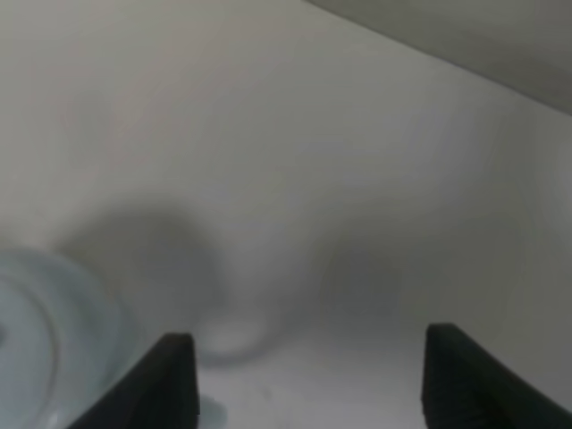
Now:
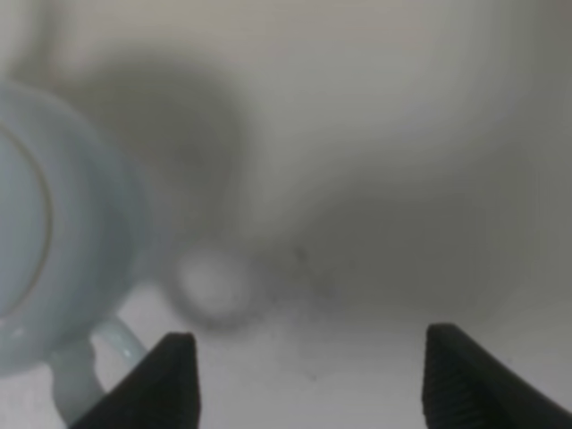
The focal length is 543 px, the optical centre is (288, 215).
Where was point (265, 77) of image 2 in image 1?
[233, 235]
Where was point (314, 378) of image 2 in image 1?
out of view
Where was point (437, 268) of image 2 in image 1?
[381, 395]
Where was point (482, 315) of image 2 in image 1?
out of view
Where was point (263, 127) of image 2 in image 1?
[231, 276]
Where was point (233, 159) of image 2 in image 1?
[206, 304]
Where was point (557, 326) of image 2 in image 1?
out of view
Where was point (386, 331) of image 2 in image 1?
out of view
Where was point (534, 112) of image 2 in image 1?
[451, 259]
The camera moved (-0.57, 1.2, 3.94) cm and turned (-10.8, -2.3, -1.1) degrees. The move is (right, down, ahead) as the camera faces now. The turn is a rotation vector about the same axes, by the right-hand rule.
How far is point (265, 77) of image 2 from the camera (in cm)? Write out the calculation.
In image 1: (233, 235)
Lens distortion: small
With the camera's turn undone = (233, 235) rotated by (10.8, 2.3, 1.1) degrees = (255, 131)
Disparity in y = 131 - 77 = 54 px
Pixels from centre = 131 - 215 = -84 px
Depth = (focal length * move down - pixels from centre * move ahead) / disparity = (543 * 1.2 - (-84) * 3.94) / 54 = (651.6 - (-330.96)) / 54 = 982.56 / 54 = 18.2 cm
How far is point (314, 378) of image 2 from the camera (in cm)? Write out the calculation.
In image 1: out of view, so can't triangulate
Depth by eye ~ 17.7 cm
